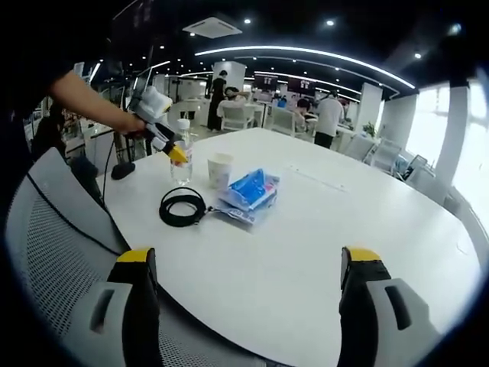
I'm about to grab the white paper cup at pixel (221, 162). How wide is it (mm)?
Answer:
about 60 mm
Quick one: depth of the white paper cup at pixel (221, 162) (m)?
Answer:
about 0.44 m
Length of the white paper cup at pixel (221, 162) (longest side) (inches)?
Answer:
about 4 in
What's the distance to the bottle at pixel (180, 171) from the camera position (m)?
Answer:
about 0.38 m
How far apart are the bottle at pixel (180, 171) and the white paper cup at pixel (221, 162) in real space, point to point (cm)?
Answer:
about 12 cm
